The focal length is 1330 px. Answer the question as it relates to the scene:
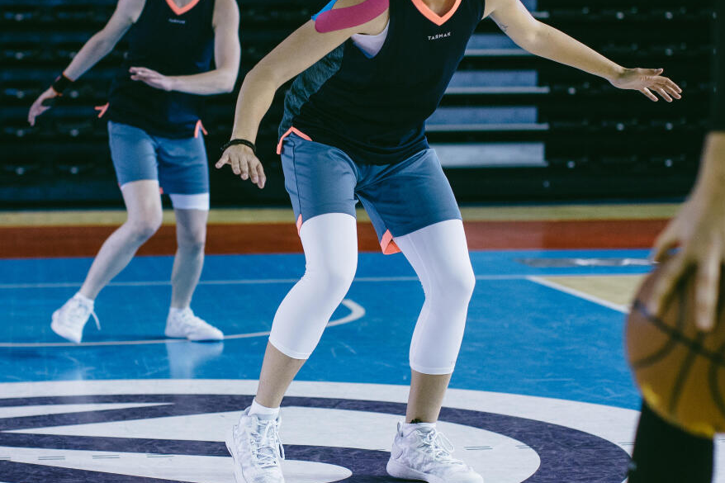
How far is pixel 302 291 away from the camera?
11.1 ft

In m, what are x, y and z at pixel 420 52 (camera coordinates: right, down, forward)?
(0.15, -0.48, 3.40)

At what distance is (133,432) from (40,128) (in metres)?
8.95

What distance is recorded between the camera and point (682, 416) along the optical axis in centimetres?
171

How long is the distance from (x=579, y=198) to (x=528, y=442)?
9.45 metres

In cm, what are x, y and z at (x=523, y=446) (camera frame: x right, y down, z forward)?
(46, 59, 387)

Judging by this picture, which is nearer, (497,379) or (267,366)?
(267,366)

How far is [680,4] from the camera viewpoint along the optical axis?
13.5m

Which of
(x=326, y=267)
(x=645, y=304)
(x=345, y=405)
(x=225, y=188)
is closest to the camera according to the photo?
(x=645, y=304)

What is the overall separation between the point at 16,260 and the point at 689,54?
764 centimetres

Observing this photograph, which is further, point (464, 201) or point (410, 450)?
point (464, 201)

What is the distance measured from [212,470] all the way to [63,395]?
1.10m

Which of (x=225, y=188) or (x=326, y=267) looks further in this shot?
(x=225, y=188)

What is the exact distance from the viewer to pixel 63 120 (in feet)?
41.3

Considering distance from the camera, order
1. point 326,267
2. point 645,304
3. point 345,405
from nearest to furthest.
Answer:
point 645,304
point 326,267
point 345,405

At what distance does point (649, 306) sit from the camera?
167cm

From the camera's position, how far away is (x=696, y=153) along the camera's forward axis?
13.6 meters

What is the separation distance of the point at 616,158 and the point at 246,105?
1055 cm

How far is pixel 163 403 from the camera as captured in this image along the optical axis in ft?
14.5

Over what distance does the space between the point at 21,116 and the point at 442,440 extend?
32.0 feet

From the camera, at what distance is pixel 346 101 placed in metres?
3.49

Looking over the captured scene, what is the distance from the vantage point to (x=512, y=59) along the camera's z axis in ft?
43.9

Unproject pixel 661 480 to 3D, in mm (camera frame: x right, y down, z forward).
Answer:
(409, 328, 1854)
